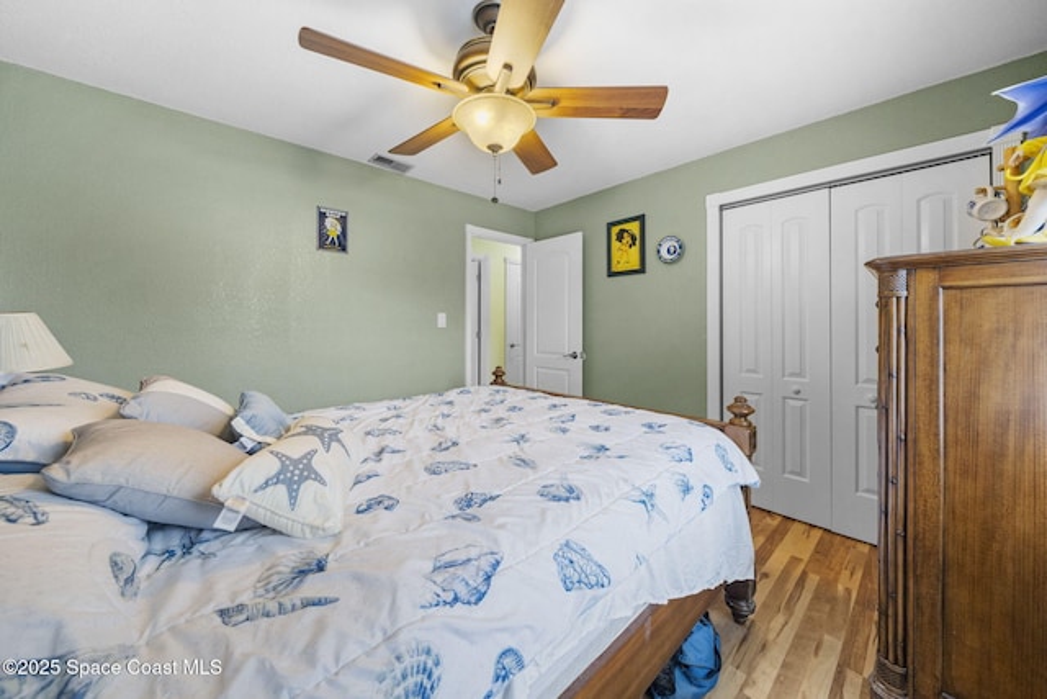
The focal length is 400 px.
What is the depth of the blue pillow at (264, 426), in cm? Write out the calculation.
Opposite edges: (239, 394), (282, 435)
Real span ~ 18.1 cm
Apparent span = sqrt((282 - 239)**2 + (435 - 394)**2) = 59 px
Distance from the camera = focal length * real span / apparent span = 400 * 18.1 / 59 = 122.7 cm
